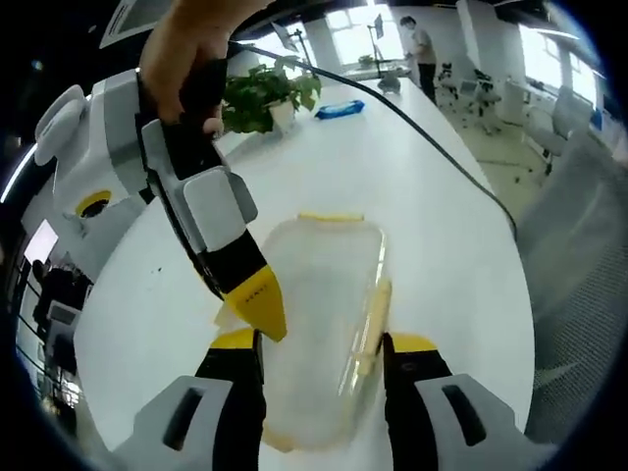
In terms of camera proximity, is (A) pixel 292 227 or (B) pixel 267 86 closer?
(A) pixel 292 227

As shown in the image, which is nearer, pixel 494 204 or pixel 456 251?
pixel 456 251

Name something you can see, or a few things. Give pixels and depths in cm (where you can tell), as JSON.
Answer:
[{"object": "black cable", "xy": [425, 136]}, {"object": "potted plant", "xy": [260, 96], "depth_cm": 48.6}, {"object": "person", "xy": [422, 49]}, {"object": "clear plastic food container", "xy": [314, 294]}, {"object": "white table", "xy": [442, 245], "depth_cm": 20.7}]

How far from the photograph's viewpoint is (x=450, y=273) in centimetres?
18.2

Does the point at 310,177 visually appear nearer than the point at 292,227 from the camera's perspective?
No

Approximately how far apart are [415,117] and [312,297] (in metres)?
0.586

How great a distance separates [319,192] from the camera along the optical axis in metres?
0.339

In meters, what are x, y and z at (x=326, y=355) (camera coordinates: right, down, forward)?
(0.006, 0.108, 0.167)

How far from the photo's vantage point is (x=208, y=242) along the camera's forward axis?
77mm

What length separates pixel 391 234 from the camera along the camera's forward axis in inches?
9.46

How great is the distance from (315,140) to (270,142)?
200 mm

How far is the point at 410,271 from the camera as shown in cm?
20.0

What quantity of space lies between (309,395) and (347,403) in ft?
0.113

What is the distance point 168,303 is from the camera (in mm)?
263

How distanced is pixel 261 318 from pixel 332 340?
0.102 meters

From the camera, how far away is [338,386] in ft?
0.472

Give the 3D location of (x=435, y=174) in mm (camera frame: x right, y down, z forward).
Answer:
(189, -103, 294)

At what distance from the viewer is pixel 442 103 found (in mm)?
2226
